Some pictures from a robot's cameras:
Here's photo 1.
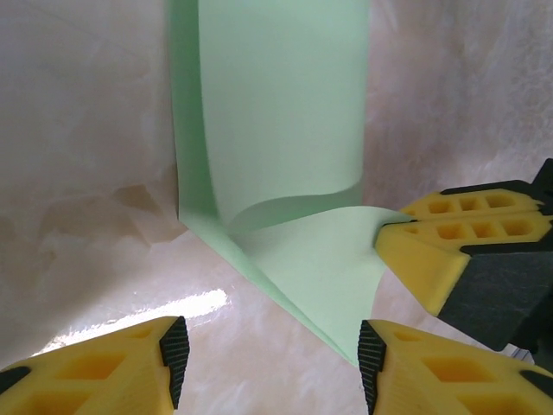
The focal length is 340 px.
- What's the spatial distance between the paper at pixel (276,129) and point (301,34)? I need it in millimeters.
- Close to 40 mm.
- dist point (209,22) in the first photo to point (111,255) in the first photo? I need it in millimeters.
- approx 82 mm
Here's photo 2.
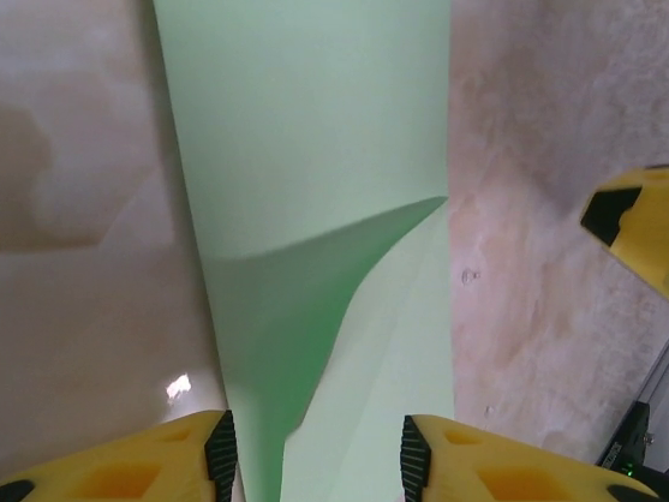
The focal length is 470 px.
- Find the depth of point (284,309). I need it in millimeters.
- It's about 117 mm away.
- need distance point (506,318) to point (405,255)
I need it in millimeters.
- I'd say 86 mm.
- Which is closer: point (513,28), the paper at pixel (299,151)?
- The paper at pixel (299,151), by the look of it.
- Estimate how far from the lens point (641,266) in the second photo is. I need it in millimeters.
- Around 180 mm.
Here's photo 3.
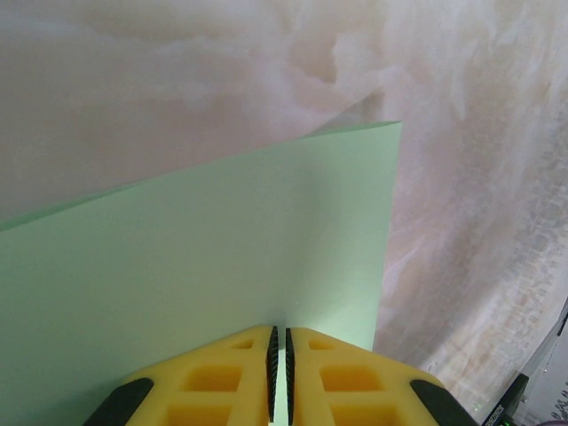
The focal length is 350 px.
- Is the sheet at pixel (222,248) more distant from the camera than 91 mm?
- no
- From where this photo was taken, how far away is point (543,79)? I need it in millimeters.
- Point (543,79) sits about 159 mm away.
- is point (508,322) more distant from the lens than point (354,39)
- yes
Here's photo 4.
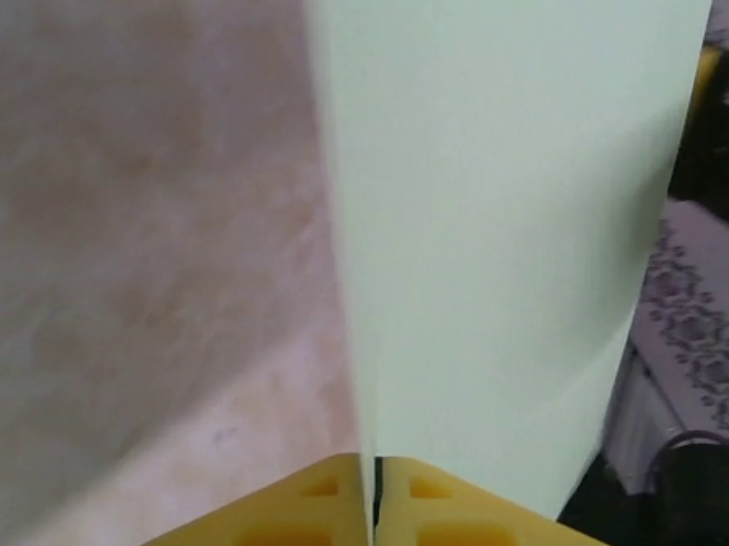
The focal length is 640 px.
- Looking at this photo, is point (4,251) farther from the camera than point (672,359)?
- no
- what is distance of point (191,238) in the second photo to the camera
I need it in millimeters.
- Estimated at 97 mm.
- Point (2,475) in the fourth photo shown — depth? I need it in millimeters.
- Looks like 248 mm.
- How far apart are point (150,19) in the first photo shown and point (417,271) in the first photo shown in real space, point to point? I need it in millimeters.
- Around 135 mm, point to point.
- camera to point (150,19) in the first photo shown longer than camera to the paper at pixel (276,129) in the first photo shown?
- no
